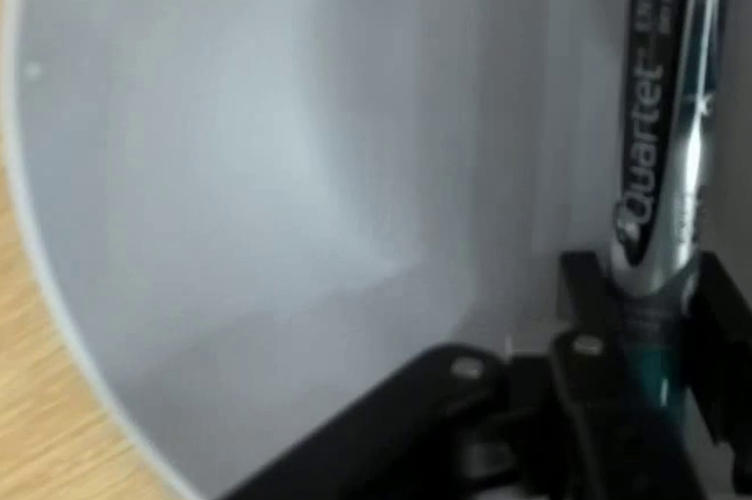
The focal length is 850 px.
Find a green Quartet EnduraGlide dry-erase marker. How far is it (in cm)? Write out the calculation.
Position in the image: (678, 99)
Opposite edges: (623, 99), (713, 108)
Apparent size = sqrt((713 - 623)**2 + (108 - 99)**2) = 90 px
Physical size ~ 1.5 cm
Depth = focal length * physical size / apparent size = 850 * 1.5 / 90 = 14.2 cm
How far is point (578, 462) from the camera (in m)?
0.096
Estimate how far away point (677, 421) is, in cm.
15.6
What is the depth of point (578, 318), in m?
0.141
